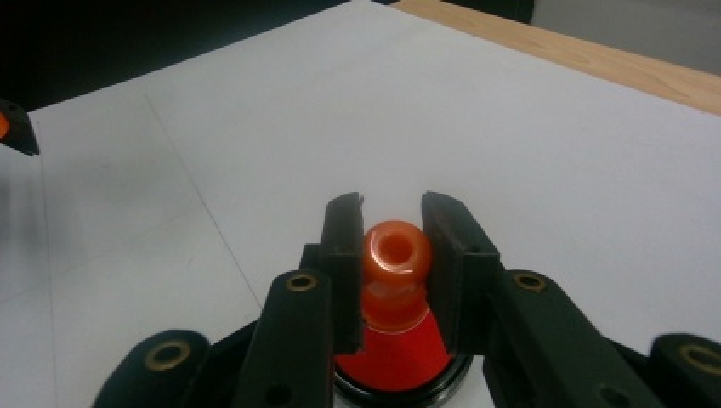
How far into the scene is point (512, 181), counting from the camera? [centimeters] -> Depth: 21.7 centimeters.
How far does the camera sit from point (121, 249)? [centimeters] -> It's about 21.8 centimeters away.
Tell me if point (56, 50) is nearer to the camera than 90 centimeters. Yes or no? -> yes
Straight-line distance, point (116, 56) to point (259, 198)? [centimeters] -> Roughly 32.2 centimeters in a straight line.
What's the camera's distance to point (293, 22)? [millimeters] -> Close to 439 millimeters.
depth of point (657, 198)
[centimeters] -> Looks like 19.4 centimeters.
